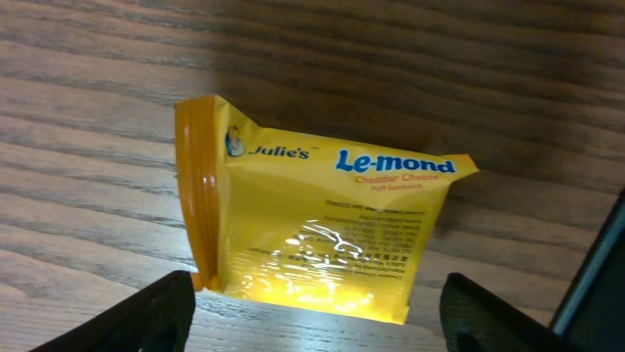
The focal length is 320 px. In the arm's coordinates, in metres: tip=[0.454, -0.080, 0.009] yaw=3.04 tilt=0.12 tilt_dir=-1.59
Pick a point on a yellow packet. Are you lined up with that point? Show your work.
Yellow packet: at (311, 208)
Going straight down, the gripper lands at: (311, 288)
Error right in the image ≈ 0.000 m
Error up in the image ≈ 0.030 m
Image right, in the arm's axes = (cos(yaw), sin(yaw)) = (cos(3.04), sin(3.04)) = (-0.995, 0.101)
Image up, in the arm's axes = (-sin(yaw), cos(yaw)) = (-0.101, -0.995)
Move = error right * image right + error up * image up = 0.000 * (-0.995, 0.101) + 0.030 * (-0.101, -0.995) = (-0.003, -0.030) m
New position = tip + move = (0.454, -0.080) + (-0.003, -0.030) = (0.451, -0.110) m
Length of the move = sqrt((-0.003)^2 + (-0.030)^2) = 0.030 m
Lined up (within 0.02 m)? 0.030 >= 0.02, so no
